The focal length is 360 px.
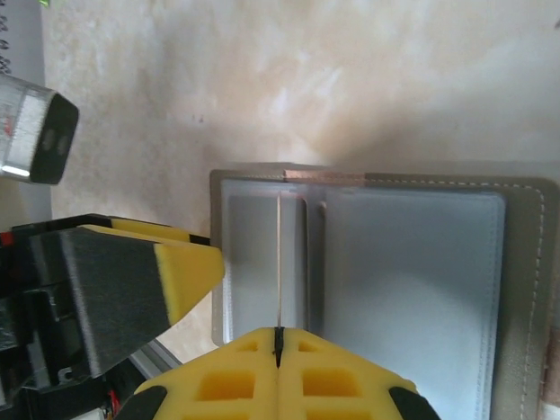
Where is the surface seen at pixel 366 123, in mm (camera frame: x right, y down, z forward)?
(33, -33, 135)

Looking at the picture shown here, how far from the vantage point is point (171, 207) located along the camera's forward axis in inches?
10.04

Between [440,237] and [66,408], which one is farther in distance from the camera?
[66,408]

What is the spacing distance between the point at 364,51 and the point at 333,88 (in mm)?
18

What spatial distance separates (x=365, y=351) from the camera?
13.2 cm

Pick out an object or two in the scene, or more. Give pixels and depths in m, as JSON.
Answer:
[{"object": "pale blue-gray panel", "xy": [413, 300], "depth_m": 0.116}]

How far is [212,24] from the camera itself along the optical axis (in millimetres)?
203

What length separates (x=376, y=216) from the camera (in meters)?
0.124

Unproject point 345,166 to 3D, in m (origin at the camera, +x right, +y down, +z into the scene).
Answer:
(0.026, -0.017, 0.143)

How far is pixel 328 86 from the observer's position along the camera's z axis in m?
0.147

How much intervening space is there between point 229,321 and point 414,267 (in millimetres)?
116

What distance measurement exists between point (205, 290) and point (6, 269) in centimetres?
8.1

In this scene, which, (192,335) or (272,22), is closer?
(272,22)

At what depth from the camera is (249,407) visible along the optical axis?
0.192 ft

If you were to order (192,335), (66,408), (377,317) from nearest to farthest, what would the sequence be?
(377,317)
(192,335)
(66,408)

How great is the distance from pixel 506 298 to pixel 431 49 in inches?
3.20

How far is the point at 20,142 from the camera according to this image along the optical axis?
148mm

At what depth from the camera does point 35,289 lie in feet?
0.453
